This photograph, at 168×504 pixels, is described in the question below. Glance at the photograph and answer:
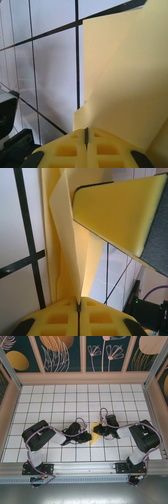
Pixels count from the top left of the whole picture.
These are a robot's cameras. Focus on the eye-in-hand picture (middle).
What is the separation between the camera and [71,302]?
80 millimetres

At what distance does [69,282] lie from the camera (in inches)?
3.36

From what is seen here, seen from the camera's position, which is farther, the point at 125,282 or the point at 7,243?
the point at 125,282

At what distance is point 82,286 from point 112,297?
11.0cm

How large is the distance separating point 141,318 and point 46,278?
12.30 inches

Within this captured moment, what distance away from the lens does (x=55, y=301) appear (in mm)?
85

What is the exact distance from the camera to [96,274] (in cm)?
13.8

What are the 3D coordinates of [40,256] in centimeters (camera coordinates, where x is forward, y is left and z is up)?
(6.9, 2.2, -0.2)

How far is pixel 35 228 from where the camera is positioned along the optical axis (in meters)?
0.064

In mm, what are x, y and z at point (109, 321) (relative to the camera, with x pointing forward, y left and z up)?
(68, -12, -34)

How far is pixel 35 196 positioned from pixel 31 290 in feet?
0.148

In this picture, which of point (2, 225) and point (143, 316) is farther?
point (143, 316)

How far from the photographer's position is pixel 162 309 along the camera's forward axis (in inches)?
12.24

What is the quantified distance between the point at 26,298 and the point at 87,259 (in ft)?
0.197

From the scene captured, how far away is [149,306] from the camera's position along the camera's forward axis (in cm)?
32.2

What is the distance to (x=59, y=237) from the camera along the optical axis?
7.2cm
